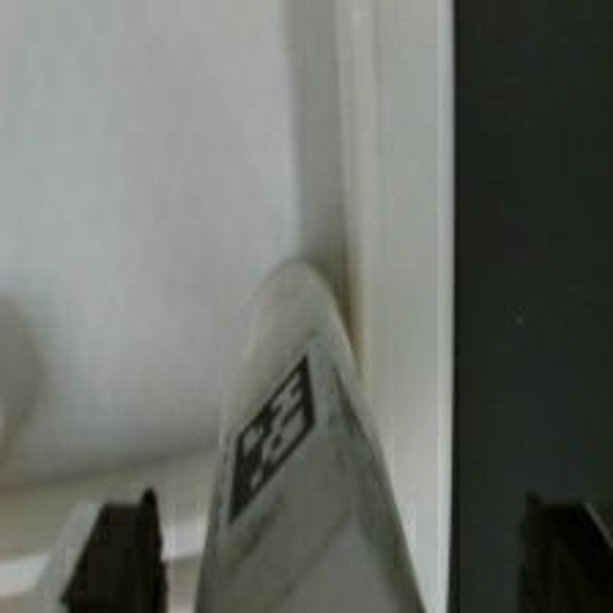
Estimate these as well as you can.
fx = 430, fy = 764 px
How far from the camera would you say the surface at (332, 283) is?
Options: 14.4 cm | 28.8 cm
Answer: 14.4 cm
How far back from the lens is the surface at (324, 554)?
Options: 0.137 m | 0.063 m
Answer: 0.063 m
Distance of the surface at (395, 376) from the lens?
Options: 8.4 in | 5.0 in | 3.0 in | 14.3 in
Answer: 5.0 in
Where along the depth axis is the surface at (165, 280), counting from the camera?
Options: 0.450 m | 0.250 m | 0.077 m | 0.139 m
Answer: 0.139 m
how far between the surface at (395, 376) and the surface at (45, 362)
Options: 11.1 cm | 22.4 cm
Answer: 11.1 cm
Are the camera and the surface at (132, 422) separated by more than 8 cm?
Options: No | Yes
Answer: Yes
